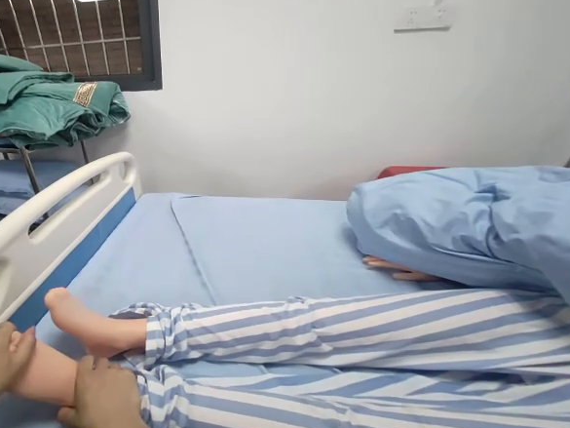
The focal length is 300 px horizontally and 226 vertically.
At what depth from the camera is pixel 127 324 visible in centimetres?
46.6

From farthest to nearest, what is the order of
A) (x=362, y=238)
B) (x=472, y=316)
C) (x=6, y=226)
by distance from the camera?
1. (x=362, y=238)
2. (x=472, y=316)
3. (x=6, y=226)

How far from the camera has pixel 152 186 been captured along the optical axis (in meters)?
1.374

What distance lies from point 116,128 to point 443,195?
1.224m

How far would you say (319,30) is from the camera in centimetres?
116.0

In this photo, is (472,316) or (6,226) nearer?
(6,226)

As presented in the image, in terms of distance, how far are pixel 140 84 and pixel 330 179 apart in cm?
102.0

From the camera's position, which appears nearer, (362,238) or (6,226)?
(6,226)

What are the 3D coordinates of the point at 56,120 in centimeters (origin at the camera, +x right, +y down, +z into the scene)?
(-74.7, -41.9, 80.6)

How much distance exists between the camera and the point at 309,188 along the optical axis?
139.0 cm

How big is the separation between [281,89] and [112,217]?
91.9 cm

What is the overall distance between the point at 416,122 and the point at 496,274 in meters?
0.914

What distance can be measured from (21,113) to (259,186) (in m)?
0.995

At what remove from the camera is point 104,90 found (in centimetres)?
99.0

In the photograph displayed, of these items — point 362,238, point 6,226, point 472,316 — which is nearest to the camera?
point 6,226

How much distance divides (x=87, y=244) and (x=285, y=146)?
92.8cm

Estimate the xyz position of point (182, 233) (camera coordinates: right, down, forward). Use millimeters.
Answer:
(-276, 79, 841)

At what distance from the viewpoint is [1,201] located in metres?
1.166

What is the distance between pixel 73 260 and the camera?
0.594 metres

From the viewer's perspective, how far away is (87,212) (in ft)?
2.033

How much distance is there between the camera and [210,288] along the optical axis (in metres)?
0.676

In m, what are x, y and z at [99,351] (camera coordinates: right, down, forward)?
(-0.289, 0.302, 0.458)
